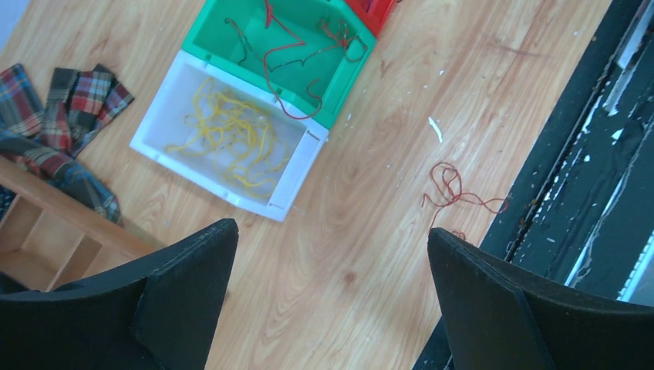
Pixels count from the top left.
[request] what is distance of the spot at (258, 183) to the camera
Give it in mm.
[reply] 416
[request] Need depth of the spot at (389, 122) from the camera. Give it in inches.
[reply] 16.2
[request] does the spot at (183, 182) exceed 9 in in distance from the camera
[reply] yes
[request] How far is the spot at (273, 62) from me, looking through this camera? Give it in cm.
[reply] 43.0
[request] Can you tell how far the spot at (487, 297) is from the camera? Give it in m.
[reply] 0.091
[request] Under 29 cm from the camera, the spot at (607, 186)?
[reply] no
